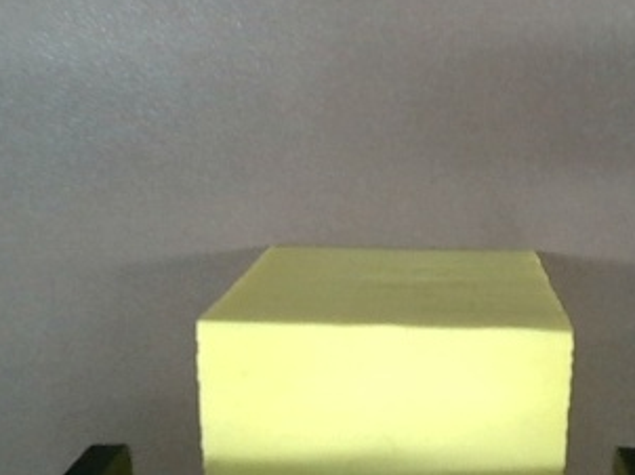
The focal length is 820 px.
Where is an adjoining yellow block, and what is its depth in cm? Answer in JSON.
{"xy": [385, 387], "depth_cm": 13.5}
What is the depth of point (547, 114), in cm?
18.8
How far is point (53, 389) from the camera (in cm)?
20.1
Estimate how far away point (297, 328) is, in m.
0.134
